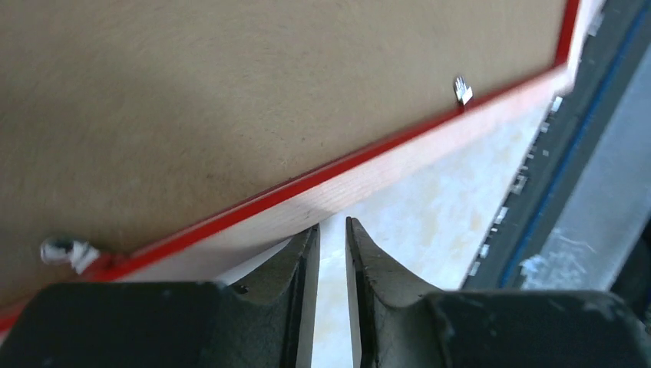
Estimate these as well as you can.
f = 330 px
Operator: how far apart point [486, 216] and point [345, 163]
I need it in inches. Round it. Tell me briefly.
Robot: Around 6 in.
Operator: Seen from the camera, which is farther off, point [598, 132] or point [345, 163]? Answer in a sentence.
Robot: Point [598, 132] is further away.
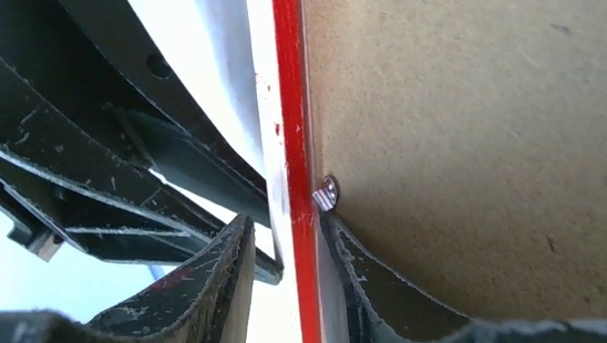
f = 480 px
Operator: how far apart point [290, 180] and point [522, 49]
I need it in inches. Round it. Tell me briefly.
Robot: Around 3 in.
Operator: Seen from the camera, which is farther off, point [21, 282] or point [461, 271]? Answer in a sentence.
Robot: Point [21, 282] is further away.
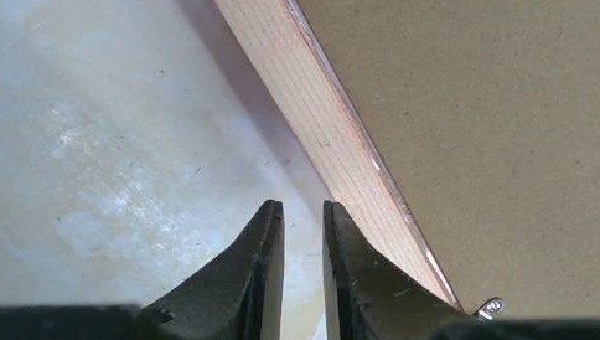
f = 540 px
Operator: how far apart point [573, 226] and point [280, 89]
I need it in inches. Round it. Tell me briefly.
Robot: Around 5 in.
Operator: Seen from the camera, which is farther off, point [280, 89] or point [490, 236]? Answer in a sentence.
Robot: Point [490, 236] is further away.
